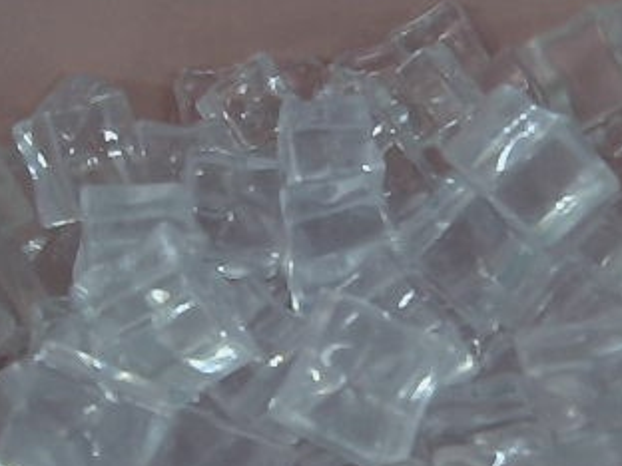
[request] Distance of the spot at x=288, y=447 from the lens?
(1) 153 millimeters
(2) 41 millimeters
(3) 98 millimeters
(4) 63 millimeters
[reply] 1
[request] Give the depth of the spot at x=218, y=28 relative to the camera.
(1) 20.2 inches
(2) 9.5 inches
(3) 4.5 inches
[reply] 2
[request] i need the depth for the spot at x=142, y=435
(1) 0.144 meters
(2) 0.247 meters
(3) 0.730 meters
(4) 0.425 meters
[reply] 1
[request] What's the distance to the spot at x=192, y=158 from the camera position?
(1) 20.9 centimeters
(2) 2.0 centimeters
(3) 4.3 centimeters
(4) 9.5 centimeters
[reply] 1
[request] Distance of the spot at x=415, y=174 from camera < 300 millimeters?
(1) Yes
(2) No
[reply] 1
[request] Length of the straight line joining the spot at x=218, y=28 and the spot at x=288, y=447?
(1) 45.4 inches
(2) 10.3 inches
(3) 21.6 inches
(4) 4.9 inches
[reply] 4
